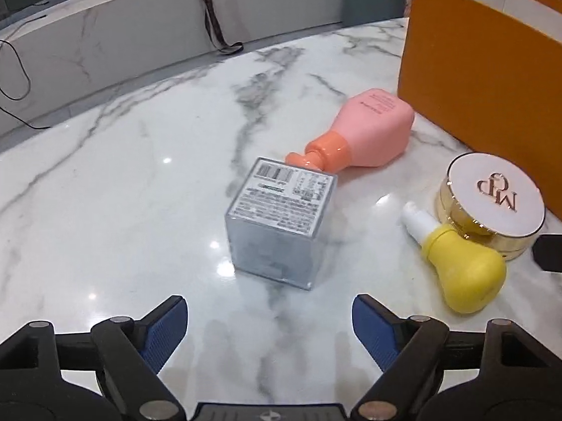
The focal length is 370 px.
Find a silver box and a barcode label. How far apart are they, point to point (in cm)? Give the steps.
Silver box: at (277, 216), depth ≈ 17.3 cm
Barcode label: at (280, 174), depth ≈ 19.1 cm
Difference in the image plane ≈ 2.2 cm
Depth difference = 19.1 - 17.3 = 1.8 cm
Straight-line distance = √(difference in the image plane² + depth difference²) = √(2.2² + 1.8²) = 2.8 cm
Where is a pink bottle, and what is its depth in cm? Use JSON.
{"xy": [371, 129], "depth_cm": 23.1}
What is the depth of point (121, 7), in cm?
96.7
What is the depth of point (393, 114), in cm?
23.4
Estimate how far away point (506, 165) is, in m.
0.21
